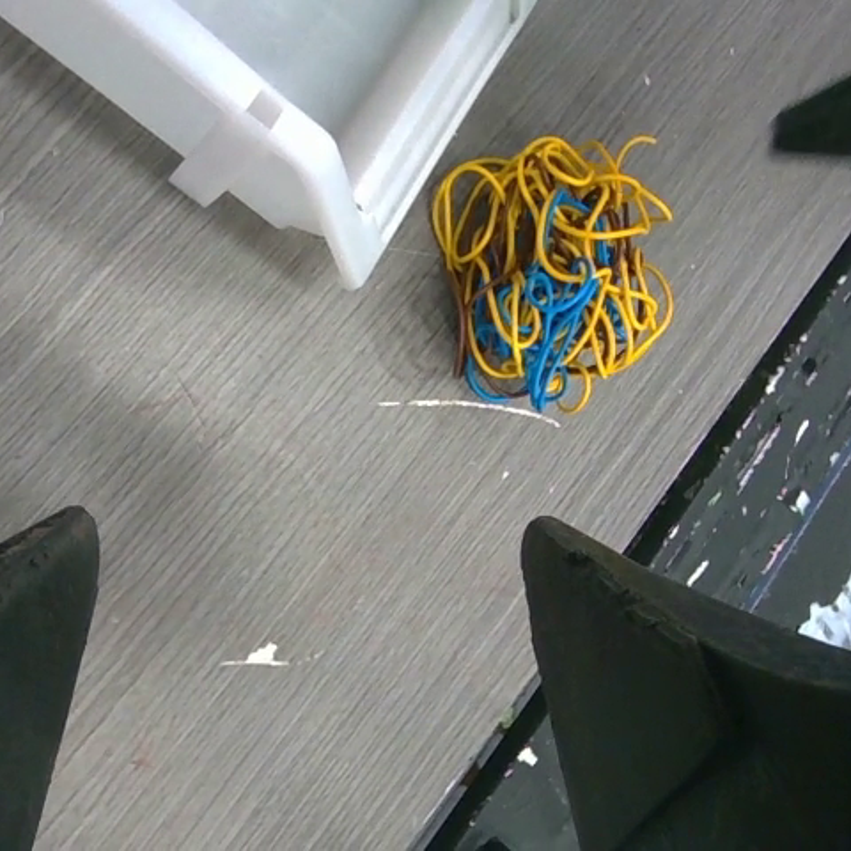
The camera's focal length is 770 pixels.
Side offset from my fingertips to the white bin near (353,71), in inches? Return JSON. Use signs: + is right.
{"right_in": 0.6}
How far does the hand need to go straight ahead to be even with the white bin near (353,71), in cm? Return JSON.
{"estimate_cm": 17.6}
